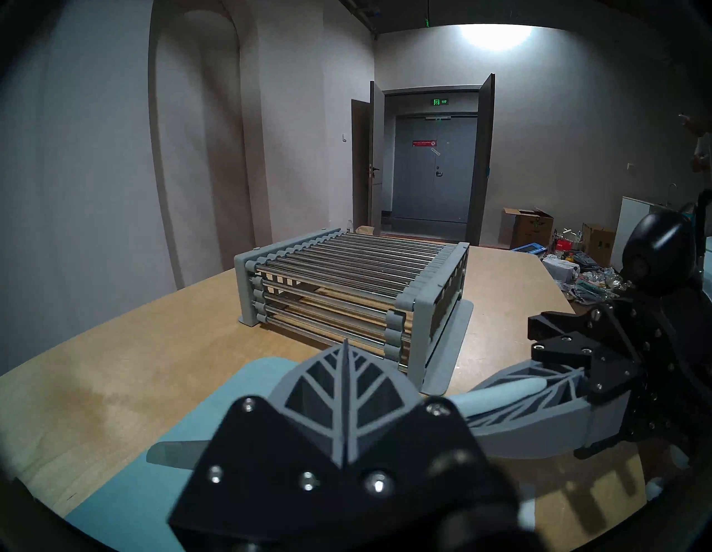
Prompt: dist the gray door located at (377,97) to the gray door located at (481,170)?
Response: 1652 mm

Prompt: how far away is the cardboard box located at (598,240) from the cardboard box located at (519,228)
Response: 891 mm

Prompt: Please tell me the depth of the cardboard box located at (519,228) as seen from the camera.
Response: 2879 mm

